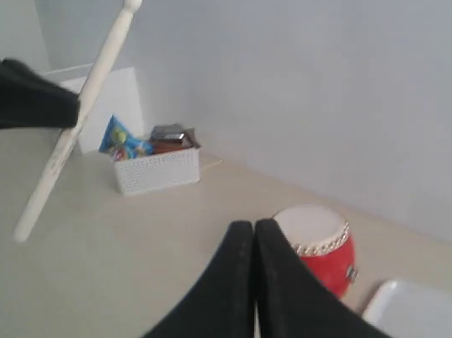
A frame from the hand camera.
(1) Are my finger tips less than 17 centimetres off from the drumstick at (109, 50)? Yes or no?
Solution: No
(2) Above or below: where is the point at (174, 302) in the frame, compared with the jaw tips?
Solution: Below
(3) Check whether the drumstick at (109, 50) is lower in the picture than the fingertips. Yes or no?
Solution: No
